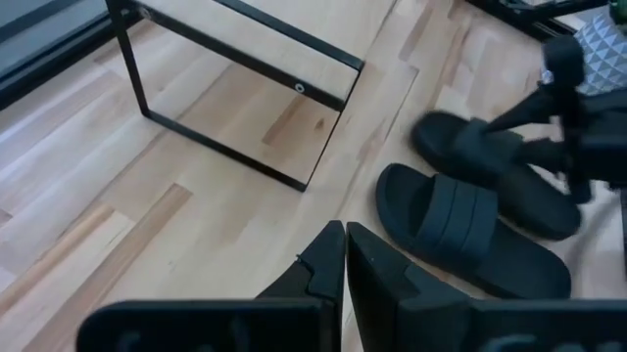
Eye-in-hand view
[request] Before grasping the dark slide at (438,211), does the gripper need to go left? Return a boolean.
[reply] false
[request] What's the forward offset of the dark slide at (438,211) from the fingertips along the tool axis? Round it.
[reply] 0.21 m
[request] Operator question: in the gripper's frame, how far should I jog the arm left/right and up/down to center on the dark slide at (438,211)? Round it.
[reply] right by 0.12 m / down by 0.09 m
